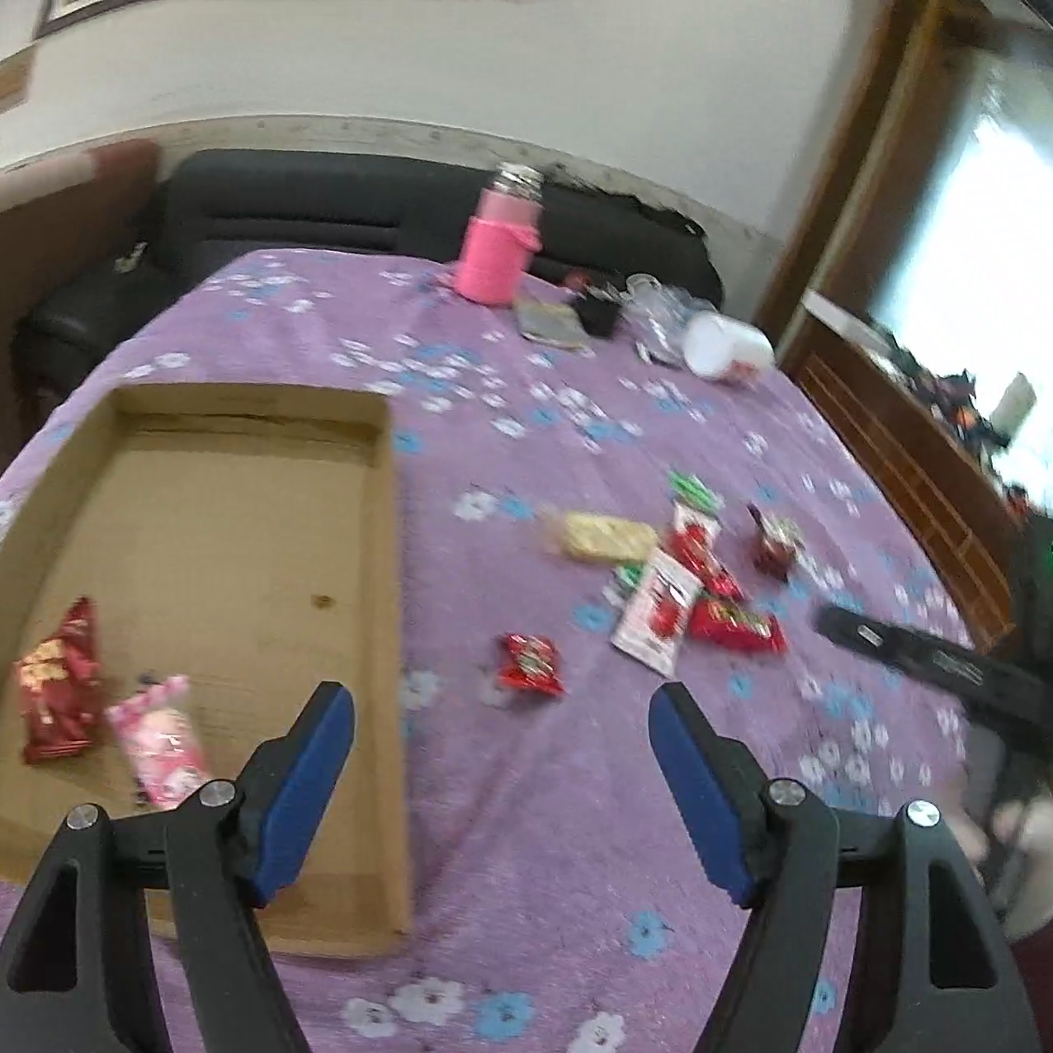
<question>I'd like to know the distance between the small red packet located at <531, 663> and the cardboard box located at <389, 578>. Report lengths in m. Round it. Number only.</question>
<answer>0.08</answer>
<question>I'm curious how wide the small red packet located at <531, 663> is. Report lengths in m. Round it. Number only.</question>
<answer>0.03</answer>
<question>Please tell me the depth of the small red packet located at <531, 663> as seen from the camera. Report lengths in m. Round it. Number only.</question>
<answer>0.24</answer>
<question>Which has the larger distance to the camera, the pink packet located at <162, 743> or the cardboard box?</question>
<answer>cardboard box</answer>
